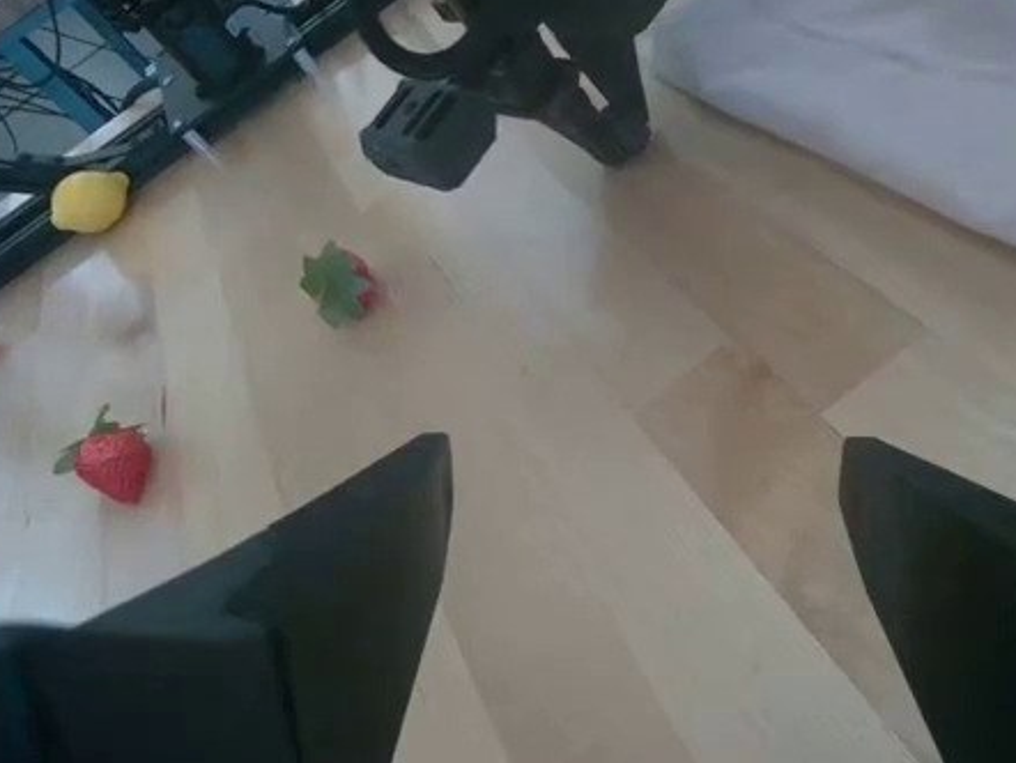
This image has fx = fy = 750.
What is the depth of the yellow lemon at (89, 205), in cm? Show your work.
True size ≈ 4.7 cm
Opposite edges: (89, 171), (89, 233)
Apparent size = 233 - 171 = 62 px
Depth = focal length × true size / apparent size = 750 × 4.7 / 62 = 56.9 cm
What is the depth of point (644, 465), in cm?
26.1
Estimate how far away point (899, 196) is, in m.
0.28
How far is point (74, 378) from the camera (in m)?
0.47
